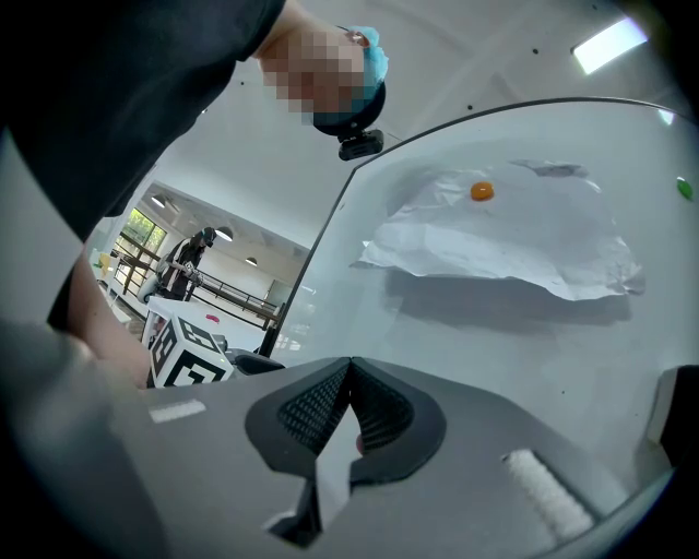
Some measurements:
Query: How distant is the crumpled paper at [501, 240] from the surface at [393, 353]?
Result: 16.3 cm.
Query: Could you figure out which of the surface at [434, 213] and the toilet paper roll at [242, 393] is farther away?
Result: I can't tell, because I don't see any toilet paper roll.
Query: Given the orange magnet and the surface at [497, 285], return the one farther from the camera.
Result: The orange magnet.
